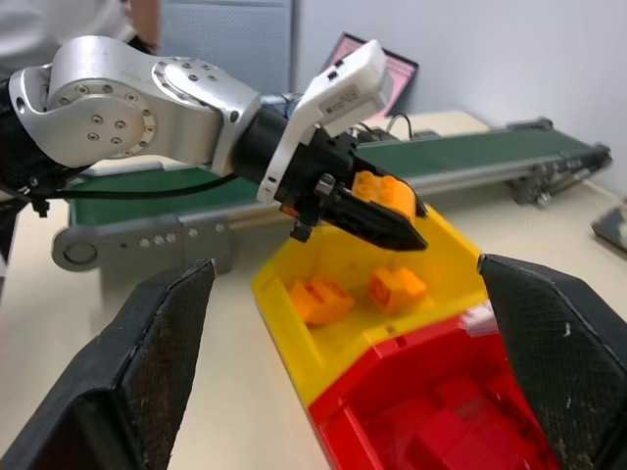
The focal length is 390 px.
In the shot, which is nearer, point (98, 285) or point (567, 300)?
point (567, 300)

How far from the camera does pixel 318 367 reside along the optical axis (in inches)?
9.90

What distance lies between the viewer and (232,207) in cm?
34.7

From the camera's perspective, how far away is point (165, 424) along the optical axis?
0.070m

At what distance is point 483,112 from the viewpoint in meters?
0.826

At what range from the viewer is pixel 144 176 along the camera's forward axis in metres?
0.373

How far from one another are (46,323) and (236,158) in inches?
8.35

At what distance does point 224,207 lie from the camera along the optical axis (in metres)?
0.346

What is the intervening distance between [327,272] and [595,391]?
28.0cm

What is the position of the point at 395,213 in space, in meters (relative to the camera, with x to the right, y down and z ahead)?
(0.062, -0.015, 0.281)

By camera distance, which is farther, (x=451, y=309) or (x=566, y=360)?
(x=451, y=309)

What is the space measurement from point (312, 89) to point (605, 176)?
0.611 metres

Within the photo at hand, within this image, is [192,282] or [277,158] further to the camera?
[277,158]

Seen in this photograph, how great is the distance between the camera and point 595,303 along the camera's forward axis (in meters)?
0.069

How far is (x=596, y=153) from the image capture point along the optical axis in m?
0.550

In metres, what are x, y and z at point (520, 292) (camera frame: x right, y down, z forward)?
(0.045, 0.012, 0.083)

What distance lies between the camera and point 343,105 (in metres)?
0.236

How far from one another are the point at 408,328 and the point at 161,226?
206mm

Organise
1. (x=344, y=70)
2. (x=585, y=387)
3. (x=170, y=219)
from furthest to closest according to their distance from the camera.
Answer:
(x=170, y=219), (x=344, y=70), (x=585, y=387)

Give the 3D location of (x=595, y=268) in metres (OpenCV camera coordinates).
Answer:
(0.336, 0.040, 0.455)

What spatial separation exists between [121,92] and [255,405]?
22.8 centimetres

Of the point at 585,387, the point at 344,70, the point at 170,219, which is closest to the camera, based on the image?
the point at 585,387
